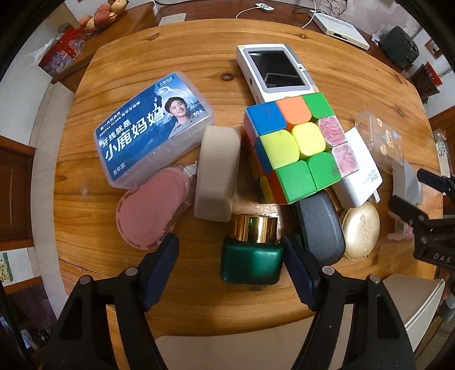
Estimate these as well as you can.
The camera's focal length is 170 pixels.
Operator: Pulling the blue floss box at [150, 128] toward the side edge of the photo it's closest to: right or left?
Robot: left
Operator: Suppose the gold cap at [255, 228] and the pink round dispenser swapped positions. From the camera's view, which side of the gold cap at [255, 228] would the pink round dispenser sit on, right or left?
Robot: right
Operator: If I pad the canvas so the gold compact ends up centred, which side needs the extra padding, left or right?
Robot: right
Operator: If some code reports x(the gold compact) < x(the gold cap at [255, 228]) for this photo, which way across the image, left or right, does its x-axis run?
Robot: left
Operator: If crop_x is updated from the pink round dispenser's center x to the colour cube at [295, 145]'s center x, does the crop move toward the left or right?
Robot: right
